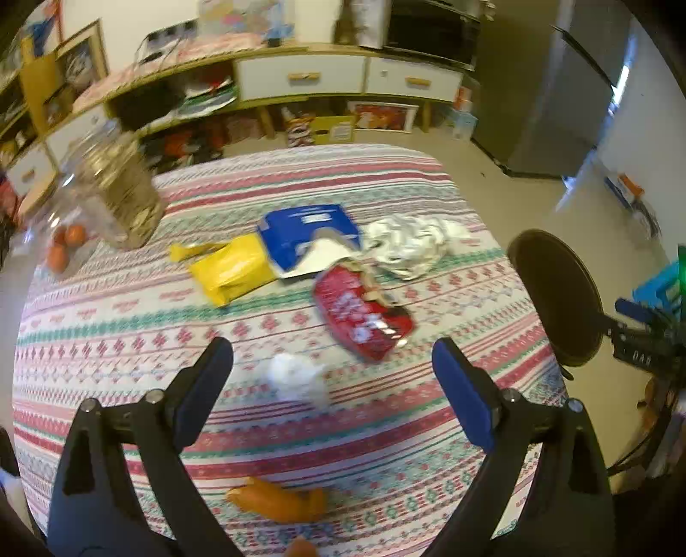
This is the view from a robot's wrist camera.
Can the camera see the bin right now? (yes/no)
Yes
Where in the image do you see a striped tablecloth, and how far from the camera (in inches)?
(129, 309), 8.6 inches
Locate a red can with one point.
(362, 317)
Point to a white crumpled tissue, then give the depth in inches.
(298, 379), 7.7 inches
